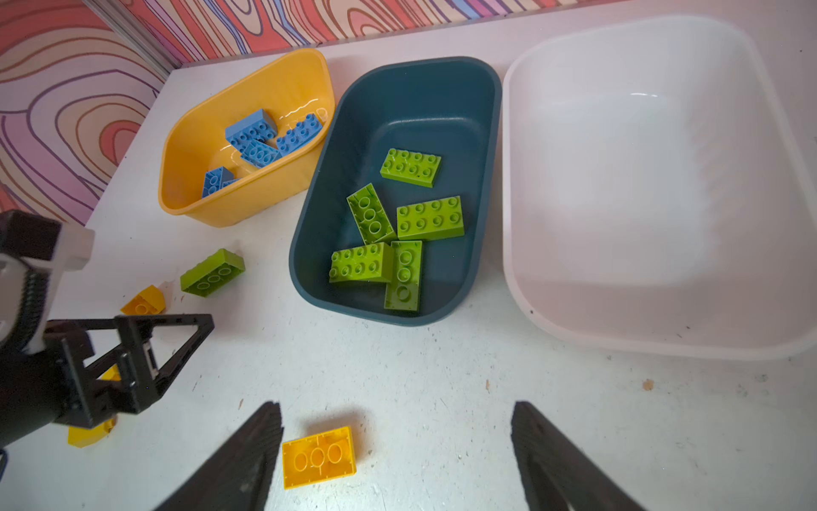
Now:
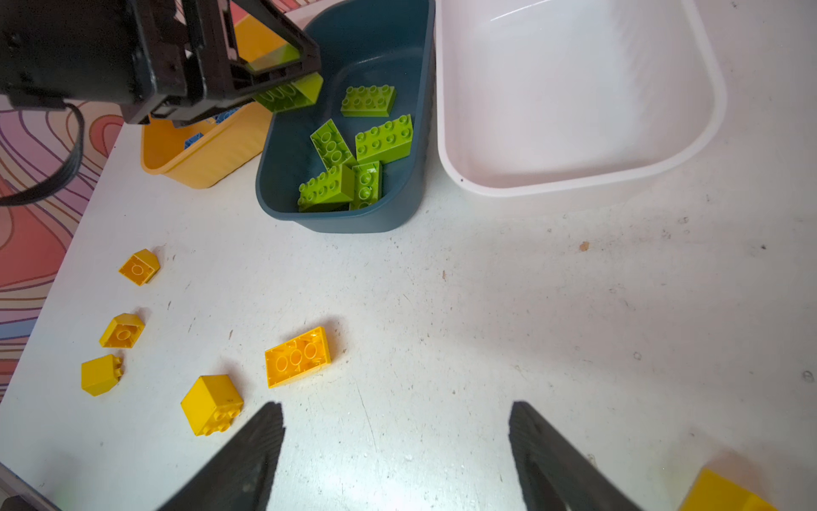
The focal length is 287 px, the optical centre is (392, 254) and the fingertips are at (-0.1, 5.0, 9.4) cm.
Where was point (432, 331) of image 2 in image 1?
[471, 450]
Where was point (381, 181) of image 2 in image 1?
[423, 263]
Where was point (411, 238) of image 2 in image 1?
[452, 334]
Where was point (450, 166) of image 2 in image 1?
[518, 292]
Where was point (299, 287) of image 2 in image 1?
[322, 365]
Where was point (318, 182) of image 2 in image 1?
[354, 256]
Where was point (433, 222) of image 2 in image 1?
[478, 320]
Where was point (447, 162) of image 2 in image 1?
[514, 286]
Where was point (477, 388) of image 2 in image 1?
out of view
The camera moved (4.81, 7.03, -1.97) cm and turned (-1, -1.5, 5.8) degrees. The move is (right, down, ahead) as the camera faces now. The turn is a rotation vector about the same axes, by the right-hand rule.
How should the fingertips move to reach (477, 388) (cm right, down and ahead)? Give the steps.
Same point in image 1: out of view, so can't triangulate
Depth ≈ 21.9 cm
Right of the camera ≈ 6.6 cm
Down from the camera ≈ 9.6 cm
From the fingertips = (right, down, depth) − fingertips = (6.6, 9.6, 21.9) − (-0.1, 5.0, 9.4) = (6.7, 4.6, 12.5) cm
Between the fingers? no
